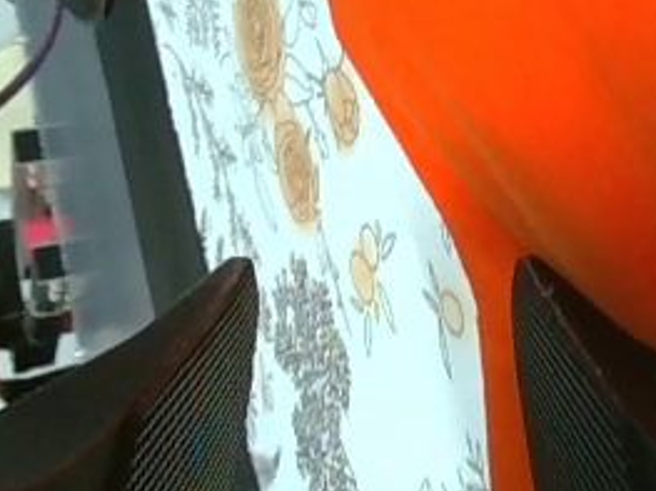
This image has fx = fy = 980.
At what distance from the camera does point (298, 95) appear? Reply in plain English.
The camera sees point (298, 95) at a depth of 24.1 cm.
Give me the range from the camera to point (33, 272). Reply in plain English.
The depth of point (33, 272) is 90.0 cm.
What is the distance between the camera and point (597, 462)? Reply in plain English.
Measured from the camera, point (597, 462) is 9.1 cm away.
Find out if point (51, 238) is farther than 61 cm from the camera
yep
